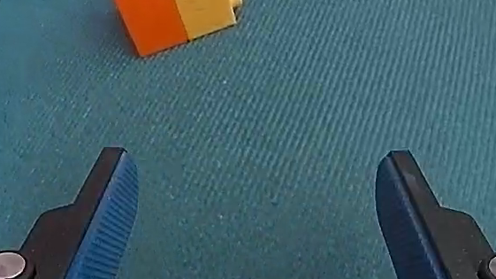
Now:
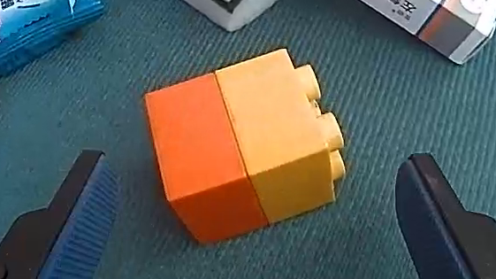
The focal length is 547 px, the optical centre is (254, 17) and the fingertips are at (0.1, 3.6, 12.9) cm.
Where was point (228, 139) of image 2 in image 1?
out of view
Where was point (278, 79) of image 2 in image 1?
out of view
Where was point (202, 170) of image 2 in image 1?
out of view
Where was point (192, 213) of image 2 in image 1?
[132, 19]
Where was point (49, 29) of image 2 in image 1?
out of view
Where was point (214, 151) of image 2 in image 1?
out of view
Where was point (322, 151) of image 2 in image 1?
out of view
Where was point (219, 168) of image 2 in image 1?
out of view
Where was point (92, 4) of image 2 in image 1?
out of view
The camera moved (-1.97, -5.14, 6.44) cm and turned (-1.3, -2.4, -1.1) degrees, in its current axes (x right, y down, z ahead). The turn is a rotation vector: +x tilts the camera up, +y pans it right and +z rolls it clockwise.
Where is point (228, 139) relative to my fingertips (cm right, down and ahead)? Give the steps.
Same point in image 1: out of view, so can't triangulate
Estimated depth ≈ 12.3 cm
Right of the camera = (x - centre x) * depth / focal length = (228 - 254) * 12.3 / 547 = -0.6 cm
Down from the camera = (y - centre y) * depth / focal length = (139 - 17) * 12.3 / 547 = 2.7 cm
Offset = (right, down, depth) - fingertips = (-0.6, 2.7, 12.3) - (0.1, 3.6, 12.9) = (-0.7, -0.9, -0.6) cm
Between the fingers? yes
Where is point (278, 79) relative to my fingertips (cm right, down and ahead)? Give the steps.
Same point in image 1: out of view, so can't triangulate
Estimated depth ≈ 13.2 cm
Right of the camera = (x - centre x) * depth / focal length = (278 - 254) * 13.2 / 547 = 0.6 cm
Down from the camera = (y - centre y) * depth / focal length = (79 - 17) * 13.2 / 547 = 1.5 cm
Offset = (right, down, depth) - fingertips = (0.6, 1.5, 13.2) - (0.1, 3.6, 12.9) = (0.5, -2.1, 0.3) cm
Between the fingers? no
